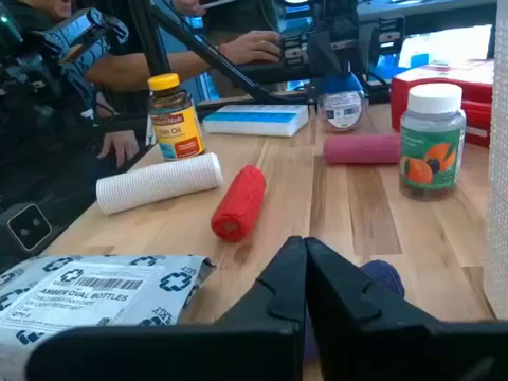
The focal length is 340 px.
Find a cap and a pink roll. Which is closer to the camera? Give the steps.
Cap: at (435, 98), depth ≈ 33.2 cm
Pink roll: at (350, 148), depth ≈ 46.5 cm
Depths: 33.2 < 46.5
Closer to the camera: cap
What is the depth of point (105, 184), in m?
0.439
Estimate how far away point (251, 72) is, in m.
0.928
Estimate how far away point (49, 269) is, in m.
0.292
